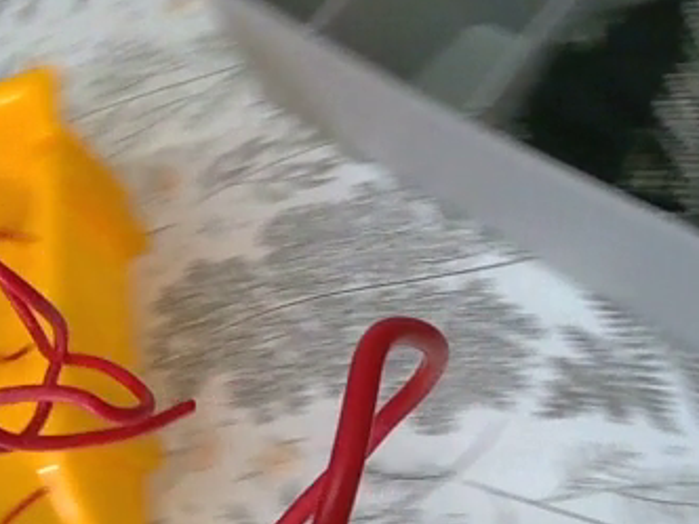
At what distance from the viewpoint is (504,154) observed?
23.0cm

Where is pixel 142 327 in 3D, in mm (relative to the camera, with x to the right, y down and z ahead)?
(-81, 26, 317)

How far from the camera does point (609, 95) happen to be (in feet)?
0.755

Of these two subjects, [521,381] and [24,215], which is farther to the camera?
[24,215]

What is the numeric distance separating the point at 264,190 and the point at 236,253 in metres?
0.029

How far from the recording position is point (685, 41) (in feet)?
0.740

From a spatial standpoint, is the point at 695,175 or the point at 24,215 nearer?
the point at 695,175

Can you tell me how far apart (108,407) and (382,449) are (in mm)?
92

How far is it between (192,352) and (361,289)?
68mm

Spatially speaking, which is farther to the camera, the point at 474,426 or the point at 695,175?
the point at 474,426

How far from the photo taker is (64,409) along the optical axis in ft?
0.759

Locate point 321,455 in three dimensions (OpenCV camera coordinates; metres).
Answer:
(-0.010, 0.066, 0.280)

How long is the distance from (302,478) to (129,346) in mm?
84

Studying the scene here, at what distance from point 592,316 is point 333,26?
128 mm

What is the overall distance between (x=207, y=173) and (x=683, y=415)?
200mm

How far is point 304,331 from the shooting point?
301mm

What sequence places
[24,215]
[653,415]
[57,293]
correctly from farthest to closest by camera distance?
[24,215]
[653,415]
[57,293]

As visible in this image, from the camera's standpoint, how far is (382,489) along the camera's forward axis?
0.890 ft

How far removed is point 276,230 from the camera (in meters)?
0.322

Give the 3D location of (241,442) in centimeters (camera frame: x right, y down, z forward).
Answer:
(-3.9, 6.4, 28.8)

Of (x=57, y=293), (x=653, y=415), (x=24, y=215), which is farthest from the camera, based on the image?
(x=24, y=215)

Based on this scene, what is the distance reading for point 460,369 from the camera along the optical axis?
283 mm

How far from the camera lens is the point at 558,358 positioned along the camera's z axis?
0.277 meters
